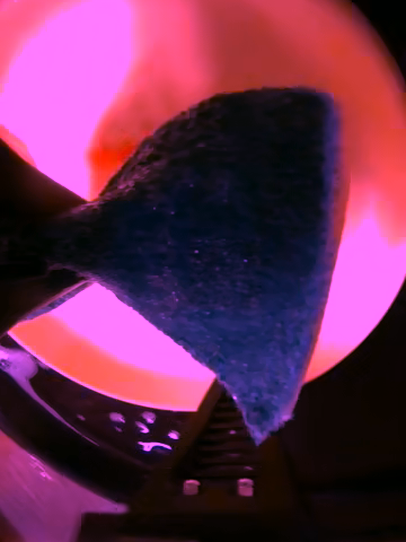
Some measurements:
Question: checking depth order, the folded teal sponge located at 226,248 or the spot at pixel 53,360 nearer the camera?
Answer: The folded teal sponge located at 226,248

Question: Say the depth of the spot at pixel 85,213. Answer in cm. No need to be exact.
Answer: 7 cm

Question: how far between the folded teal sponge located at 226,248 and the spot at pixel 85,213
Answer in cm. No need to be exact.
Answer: 3 cm

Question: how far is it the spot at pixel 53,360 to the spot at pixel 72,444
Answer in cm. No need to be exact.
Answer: 7 cm

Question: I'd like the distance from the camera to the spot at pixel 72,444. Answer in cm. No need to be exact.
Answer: 22 cm

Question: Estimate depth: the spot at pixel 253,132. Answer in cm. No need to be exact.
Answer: 7 cm

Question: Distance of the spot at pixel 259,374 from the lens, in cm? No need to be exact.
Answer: 8 cm

